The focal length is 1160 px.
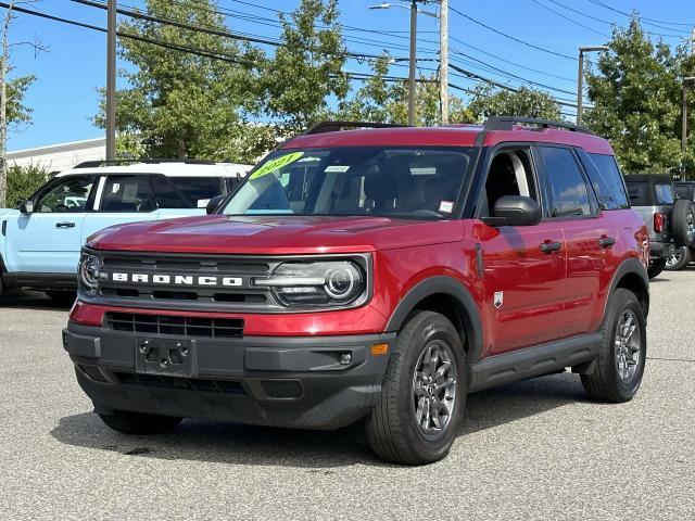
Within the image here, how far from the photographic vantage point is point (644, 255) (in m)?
9.01

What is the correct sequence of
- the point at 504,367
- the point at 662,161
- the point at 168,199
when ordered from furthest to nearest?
1. the point at 662,161
2. the point at 168,199
3. the point at 504,367

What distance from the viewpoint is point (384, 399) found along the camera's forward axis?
5984 mm

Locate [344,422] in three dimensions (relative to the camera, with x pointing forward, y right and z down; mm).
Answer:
(5906, -14, 827)

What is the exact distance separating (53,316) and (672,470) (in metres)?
10.6

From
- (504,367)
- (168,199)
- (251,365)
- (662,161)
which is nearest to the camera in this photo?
(251,365)

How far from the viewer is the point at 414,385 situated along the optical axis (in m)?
6.16

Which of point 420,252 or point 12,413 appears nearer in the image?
point 420,252

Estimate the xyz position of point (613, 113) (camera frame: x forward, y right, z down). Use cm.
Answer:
(4644, 1063, -589)

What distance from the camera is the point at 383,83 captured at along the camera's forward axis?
118ft

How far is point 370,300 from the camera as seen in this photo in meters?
5.86

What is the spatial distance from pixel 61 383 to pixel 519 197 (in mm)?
4195

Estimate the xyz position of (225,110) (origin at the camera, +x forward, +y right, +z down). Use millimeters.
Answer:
(45812, -4826, -5942)

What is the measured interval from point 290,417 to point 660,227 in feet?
49.9

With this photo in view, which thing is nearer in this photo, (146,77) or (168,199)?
(168,199)

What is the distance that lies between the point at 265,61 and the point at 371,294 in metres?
26.8

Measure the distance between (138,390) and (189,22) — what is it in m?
44.4

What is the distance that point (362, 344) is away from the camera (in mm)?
5789

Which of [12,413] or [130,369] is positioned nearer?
[130,369]

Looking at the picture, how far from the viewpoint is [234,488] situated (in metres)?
5.73

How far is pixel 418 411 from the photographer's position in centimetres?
623

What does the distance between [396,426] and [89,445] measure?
195 cm

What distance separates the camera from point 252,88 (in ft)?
105
